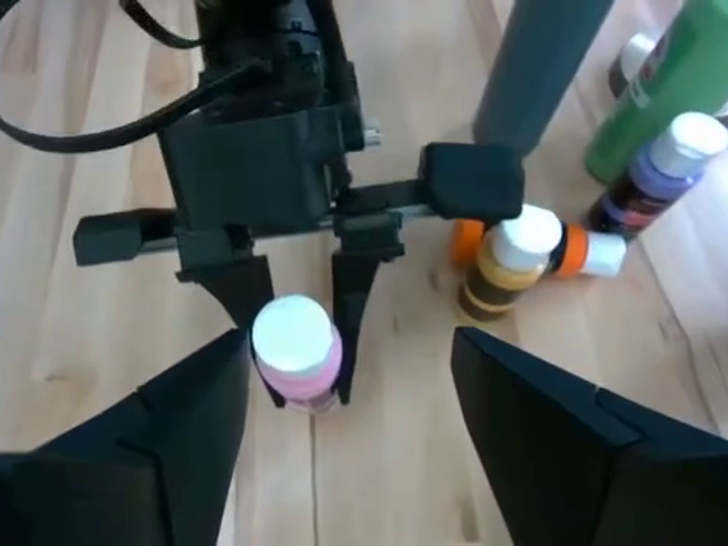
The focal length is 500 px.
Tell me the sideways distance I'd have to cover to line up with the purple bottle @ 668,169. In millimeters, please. Right 174 millimeters
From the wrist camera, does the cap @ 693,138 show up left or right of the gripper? Right
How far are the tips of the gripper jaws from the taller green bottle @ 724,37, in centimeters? 26.4 centimeters
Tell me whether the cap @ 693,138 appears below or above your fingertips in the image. Above
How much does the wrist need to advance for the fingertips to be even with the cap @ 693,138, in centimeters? 15.5 centimeters
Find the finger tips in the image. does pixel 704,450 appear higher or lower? Lower
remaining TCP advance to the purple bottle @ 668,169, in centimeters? 16.4 centimeters
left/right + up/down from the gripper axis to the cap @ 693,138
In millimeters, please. Right 178 millimeters / up 31 millimeters
